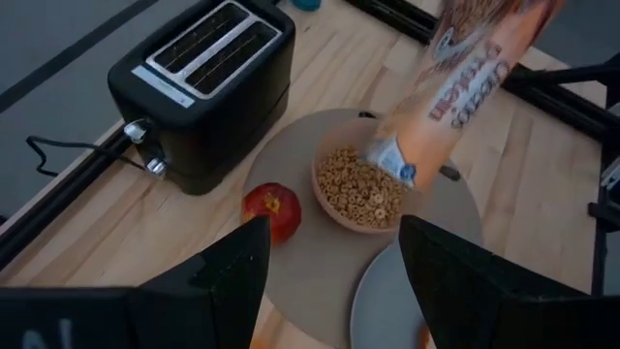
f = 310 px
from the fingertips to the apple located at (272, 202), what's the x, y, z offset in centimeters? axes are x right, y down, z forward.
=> (-5.7, 1.0, 26.1)
